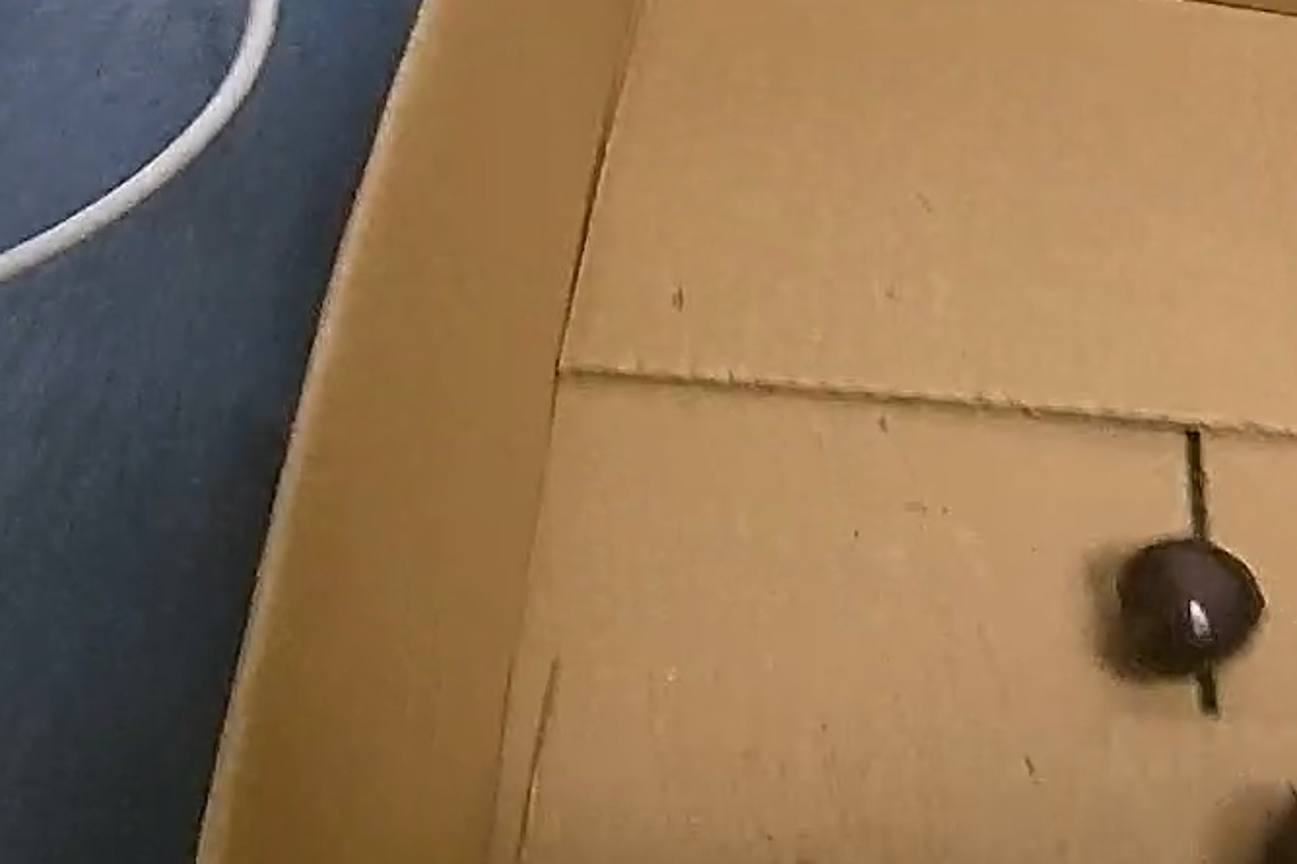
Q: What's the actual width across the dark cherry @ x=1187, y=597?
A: I'd put it at 2.8 cm.
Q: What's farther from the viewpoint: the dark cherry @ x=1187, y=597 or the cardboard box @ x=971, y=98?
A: I think the cardboard box.
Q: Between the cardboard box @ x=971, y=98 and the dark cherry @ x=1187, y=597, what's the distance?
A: About 14.1 cm.
